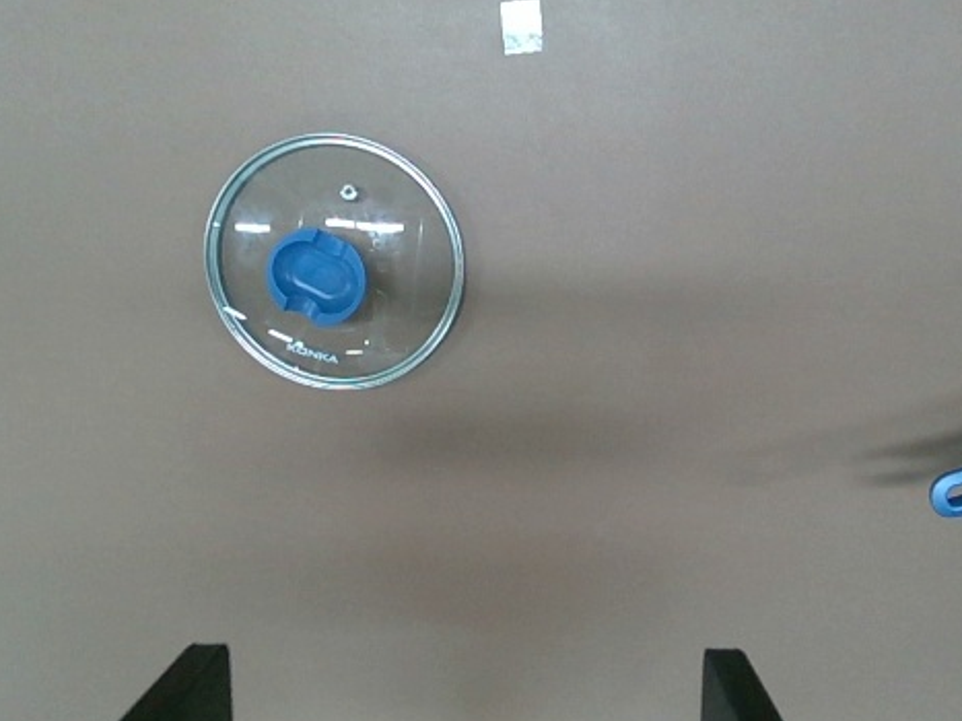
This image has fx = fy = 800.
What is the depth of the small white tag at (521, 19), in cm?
46.2
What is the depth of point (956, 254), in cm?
53.1
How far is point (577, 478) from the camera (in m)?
0.578
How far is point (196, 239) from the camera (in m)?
0.533
